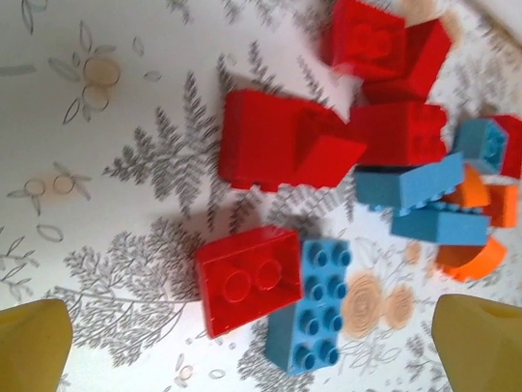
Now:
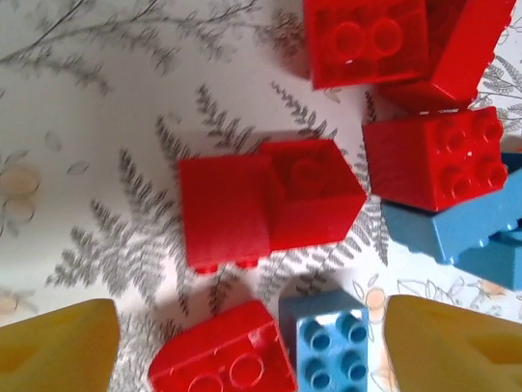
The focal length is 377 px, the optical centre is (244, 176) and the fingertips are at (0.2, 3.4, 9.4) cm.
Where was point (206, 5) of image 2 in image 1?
out of view
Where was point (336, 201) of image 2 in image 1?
[349, 145]
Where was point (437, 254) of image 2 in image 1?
[398, 205]
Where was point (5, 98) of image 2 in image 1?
out of view
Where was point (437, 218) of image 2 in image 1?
[404, 175]
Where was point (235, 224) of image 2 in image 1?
[274, 151]
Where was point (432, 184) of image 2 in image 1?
[408, 146]
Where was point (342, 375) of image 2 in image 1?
[327, 294]
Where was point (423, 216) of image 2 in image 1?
[392, 175]
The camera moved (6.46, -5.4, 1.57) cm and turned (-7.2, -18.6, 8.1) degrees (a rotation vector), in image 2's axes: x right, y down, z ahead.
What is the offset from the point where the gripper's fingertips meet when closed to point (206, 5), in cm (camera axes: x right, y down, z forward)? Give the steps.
Same point in image 1: out of view, so can't triangulate
Estimated depth: about 13.9 cm
Right of the camera = (x - centre x) * depth / focal length = (206 - 244) * 13.9 / 377 = -1.4 cm
Down from the camera = (y - centre y) * depth / focal length = (5 - 176) * 13.9 / 377 = -6.3 cm
Offset = (right, down, depth) - fingertips = (-1.4, -6.3, 13.9) - (0.2, 3.4, 9.4) = (-1.6, -9.7, 4.5) cm
If I closed now, would that point be between the fingertips? no
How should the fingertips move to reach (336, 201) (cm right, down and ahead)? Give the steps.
Same point in image 1: (349, 145)
Lens distortion: small
With the camera's turn undone = (349, 145) rotated by (7.2, 18.6, -8.1) degrees = (493, 60)
Parallax in x = 493 - 336 = 157 px
Pixels from centre = 493 - 244 = 249 px
Depth = (focal length * move right - pixels from centre * move ahead) / parallax = (377 * 6.46 - 249 * 1.57) / 157 = (2435.42 - 390.93) / 157 = 2044.49 / 157 = 13.0 cm
Right of the camera = (x - centre x) * depth / focal length = (336 - 244) * 13.0 / 377 = 3.2 cm
Down from the camera = (y - centre y) * depth / focal length = (201 - 176) * 13.0 / 377 = 0.9 cm
Offset = (right, down, depth) - fingertips = (3.2, 0.9, 13.0) - (0.2, 3.4, 9.4) = (3.0, -2.5, 3.6) cm
If I closed now, would that point be between the fingertips? no
